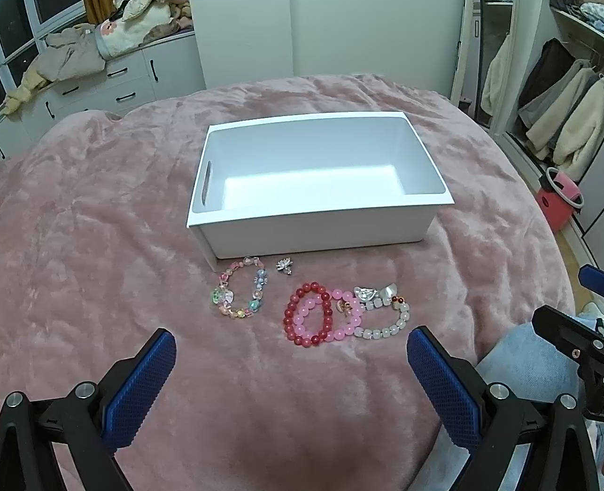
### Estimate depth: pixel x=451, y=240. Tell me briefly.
Somewhere near 35.9 cm.

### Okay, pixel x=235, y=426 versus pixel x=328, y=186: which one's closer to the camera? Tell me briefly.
Should be pixel x=235, y=426.

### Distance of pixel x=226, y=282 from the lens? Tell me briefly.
34.0 cm.

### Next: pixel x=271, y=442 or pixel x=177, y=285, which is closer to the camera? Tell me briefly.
Pixel x=271, y=442, it seems.

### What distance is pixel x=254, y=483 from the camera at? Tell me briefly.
About 20.6 cm from the camera.

